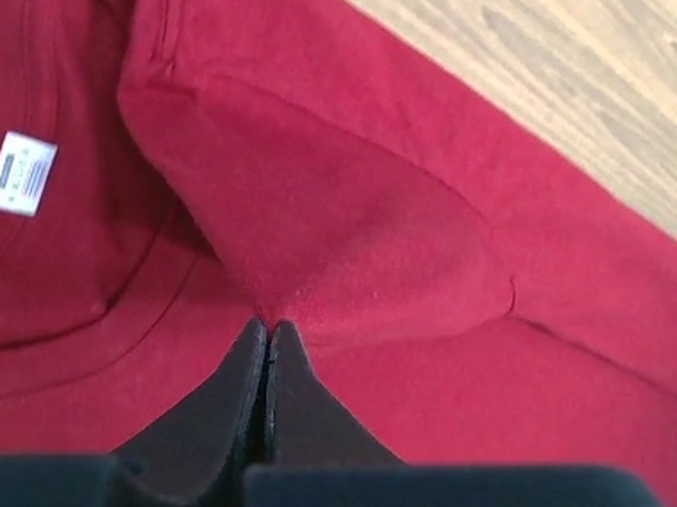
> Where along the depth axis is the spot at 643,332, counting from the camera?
Roughly 472 mm from the viewpoint.
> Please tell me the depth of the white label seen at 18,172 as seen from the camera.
The camera is 245 mm from the white label seen at 18,172.
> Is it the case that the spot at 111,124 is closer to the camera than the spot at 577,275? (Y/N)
Y.
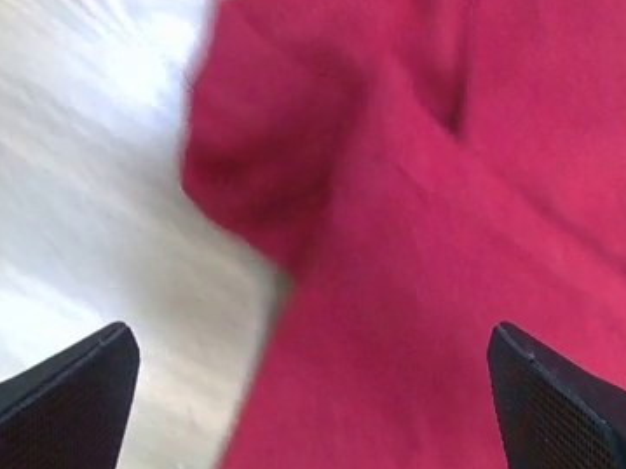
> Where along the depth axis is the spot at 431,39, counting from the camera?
Roughly 216 mm from the viewpoint.
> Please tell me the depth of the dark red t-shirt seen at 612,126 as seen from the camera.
The camera is 229 mm from the dark red t-shirt seen at 612,126.
